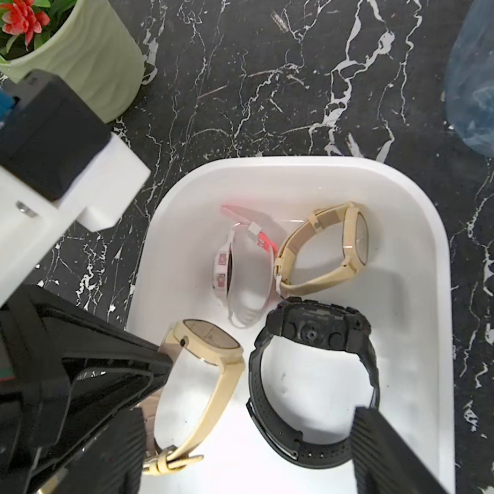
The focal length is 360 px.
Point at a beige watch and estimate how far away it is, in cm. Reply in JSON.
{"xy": [347, 215], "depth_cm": 22.5}
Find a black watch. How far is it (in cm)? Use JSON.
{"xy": [319, 325], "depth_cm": 19.8}
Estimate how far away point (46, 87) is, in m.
0.106
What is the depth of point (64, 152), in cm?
11.3
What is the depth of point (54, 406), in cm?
11.2
